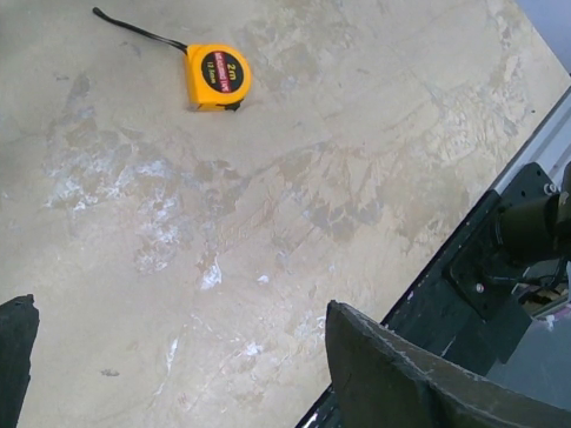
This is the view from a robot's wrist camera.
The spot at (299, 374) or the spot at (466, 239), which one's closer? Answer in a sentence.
Of the spot at (466, 239) and the spot at (299, 374), the shallower in depth is the spot at (299, 374).
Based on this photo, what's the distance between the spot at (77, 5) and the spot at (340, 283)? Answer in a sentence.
Going straight from the spot at (77, 5) to the spot at (340, 283) covers 33.7 centimetres.
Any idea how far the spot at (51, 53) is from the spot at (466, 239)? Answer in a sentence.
The spot at (466, 239) lies at a distance from the spot at (51, 53) of about 43.5 centimetres.
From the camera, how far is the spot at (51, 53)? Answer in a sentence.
The spot at (51, 53) has a depth from the camera of 39.0 centimetres.
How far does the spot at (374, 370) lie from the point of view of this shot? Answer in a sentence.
Measured from the camera, the spot at (374, 370) is 10.9 centimetres away.
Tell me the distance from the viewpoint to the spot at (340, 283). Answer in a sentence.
The spot at (340, 283) lies at roughly 47.5 centimetres from the camera.
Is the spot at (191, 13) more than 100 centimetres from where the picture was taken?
No
